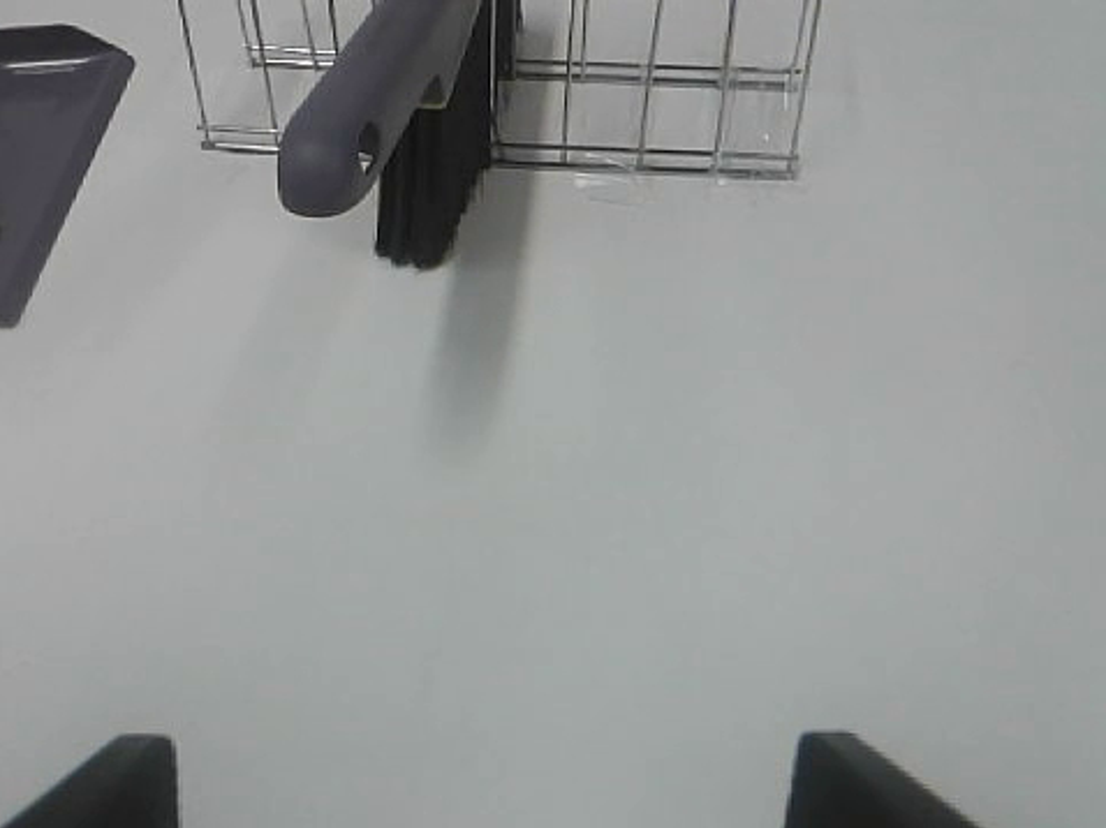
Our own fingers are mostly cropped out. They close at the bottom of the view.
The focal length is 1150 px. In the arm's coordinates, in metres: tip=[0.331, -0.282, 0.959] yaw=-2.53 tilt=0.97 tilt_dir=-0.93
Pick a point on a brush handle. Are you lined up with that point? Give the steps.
Brush handle: pixel (394, 70)
Where the gripper would land, going straight down: below the picture
Gap right in the picture ≈ -0.028 m
Gap up in the picture ≈ 0.304 m
Picture right, in the arm's axes = (cos(yaw), sin(yaw)) = (cos(-2.53), sin(-2.53)) = (-0.819, -0.574)
Picture up, in the arm's axes = (-sin(yaw), cos(yaw)) = (0.574, -0.819)
Move = gap right × picture right + gap up × picture up = -0.028 × (-0.819, -0.574) + 0.304 × (0.574, -0.819) = (0.197, -0.233) m
New position = tip + move = (0.331, -0.282) + (0.197, -0.233) = (0.528, -0.515) m
Length of the move = √(0.197² + (-0.233)²) = 0.305 m
Lined up (within 0.02 m)? 0.305 ≥ 0.02, so no
